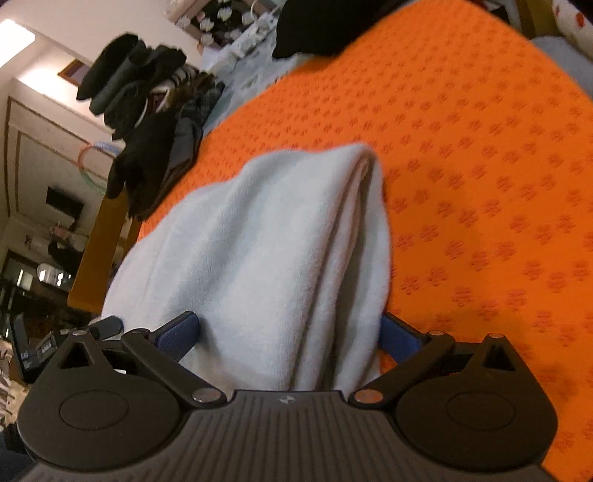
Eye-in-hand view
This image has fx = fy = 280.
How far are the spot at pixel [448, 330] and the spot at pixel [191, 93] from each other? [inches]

A string stretched from the spot at pixel [448, 330] to the spot at pixel [191, 93] would measure 28.0 in.

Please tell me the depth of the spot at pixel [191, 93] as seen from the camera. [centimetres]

From the viewpoint of this photo, the spot at pixel [191, 93] is 58.4 cm away.

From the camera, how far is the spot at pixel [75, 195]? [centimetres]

The z-distance from the camera to the spot at pixel [75, 195] is 298.8 cm.

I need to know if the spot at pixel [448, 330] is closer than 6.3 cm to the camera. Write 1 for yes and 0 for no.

0

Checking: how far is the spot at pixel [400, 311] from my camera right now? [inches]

The distance from the camera to the spot at pixel [400, 311] is 6.1 in.

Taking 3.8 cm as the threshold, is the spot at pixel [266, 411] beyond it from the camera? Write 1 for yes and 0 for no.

1

